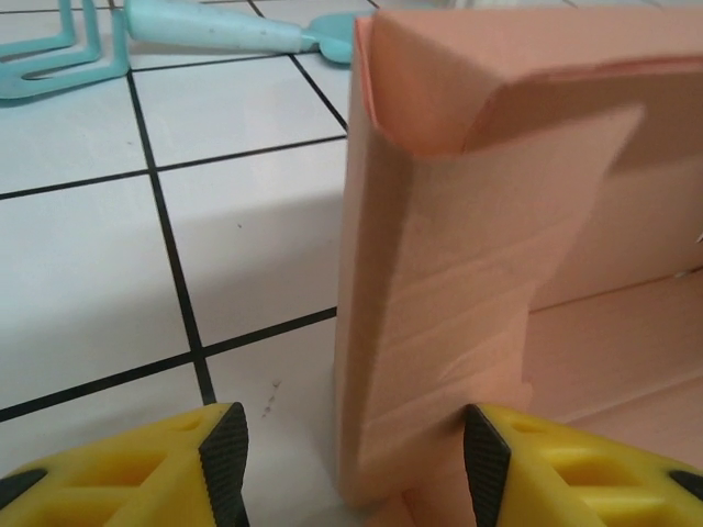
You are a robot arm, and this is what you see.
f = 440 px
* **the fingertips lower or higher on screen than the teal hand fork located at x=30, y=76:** lower
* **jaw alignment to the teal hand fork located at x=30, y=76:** left: 17.6 cm and up: 6.1 cm
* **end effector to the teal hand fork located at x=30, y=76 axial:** 18.5 cm
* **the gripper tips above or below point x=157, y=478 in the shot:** above
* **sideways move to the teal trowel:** left: 10.1 cm
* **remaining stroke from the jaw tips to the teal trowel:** 21.7 cm
